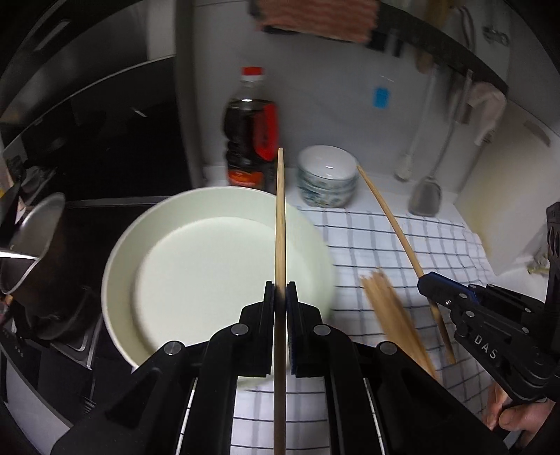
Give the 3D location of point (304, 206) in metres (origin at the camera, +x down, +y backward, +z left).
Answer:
(-0.056, -0.427, -0.049)

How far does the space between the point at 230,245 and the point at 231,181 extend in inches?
4.82

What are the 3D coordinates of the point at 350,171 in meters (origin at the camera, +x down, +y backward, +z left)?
(-0.112, -0.361, -0.127)

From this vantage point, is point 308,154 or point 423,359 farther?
point 308,154

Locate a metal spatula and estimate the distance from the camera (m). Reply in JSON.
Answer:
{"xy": [425, 200], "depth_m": 0.399}

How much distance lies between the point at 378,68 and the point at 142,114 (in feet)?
1.455

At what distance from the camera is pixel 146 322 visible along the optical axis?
224 mm

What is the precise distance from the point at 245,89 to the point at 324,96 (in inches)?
6.40

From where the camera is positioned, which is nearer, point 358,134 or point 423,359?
point 423,359

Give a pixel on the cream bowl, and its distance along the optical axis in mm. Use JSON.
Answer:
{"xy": [196, 266], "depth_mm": 291}

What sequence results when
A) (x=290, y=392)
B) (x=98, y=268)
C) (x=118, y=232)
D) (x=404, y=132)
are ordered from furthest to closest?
(x=404, y=132) → (x=118, y=232) → (x=98, y=268) → (x=290, y=392)

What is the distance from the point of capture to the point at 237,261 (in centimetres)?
30.3

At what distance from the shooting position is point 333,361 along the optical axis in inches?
2.43

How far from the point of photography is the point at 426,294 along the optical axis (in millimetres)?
145

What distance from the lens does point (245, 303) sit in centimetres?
26.0

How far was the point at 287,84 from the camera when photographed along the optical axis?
331 mm

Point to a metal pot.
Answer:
(32, 245)

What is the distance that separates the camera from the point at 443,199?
0.500 meters

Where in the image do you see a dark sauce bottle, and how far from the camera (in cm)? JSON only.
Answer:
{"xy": [250, 140], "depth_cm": 32.2}

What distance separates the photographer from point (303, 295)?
0.907ft

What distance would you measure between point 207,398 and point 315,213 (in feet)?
1.206
